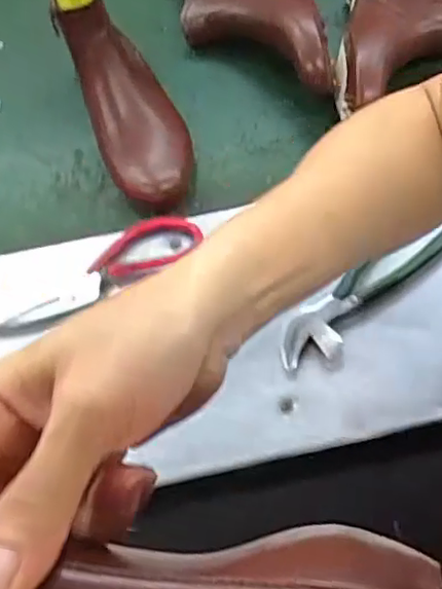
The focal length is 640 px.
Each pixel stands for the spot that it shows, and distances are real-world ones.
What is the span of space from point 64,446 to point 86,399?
15 mm

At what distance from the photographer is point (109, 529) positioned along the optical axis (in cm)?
21.7

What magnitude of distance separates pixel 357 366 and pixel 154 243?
0.694ft

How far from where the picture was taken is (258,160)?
658 millimetres

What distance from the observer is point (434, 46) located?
0.664 meters

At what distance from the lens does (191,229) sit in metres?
0.586

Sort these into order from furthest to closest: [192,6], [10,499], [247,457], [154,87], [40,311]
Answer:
[192,6], [154,87], [40,311], [247,457], [10,499]

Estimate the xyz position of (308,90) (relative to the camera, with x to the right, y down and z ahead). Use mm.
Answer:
(99, -229, 694)

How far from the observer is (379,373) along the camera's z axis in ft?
1.658

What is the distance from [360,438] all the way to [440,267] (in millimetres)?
163

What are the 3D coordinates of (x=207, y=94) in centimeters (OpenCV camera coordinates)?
(-1.6, -23.3, 72.5)

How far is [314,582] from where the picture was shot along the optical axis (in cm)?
19.4

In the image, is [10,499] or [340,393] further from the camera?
[340,393]

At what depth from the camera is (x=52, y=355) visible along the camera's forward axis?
8.53 inches

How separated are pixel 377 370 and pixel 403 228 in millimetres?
204

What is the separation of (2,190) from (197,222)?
24.2 cm

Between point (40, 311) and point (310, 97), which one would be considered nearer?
point (40, 311)

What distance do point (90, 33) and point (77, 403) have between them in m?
0.494

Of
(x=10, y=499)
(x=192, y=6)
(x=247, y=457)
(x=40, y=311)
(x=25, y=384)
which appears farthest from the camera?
(x=192, y=6)

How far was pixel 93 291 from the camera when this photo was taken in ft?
1.865

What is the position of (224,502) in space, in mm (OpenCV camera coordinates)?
(4, 152, 492)

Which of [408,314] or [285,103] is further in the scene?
[285,103]

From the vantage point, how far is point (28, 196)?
678 millimetres
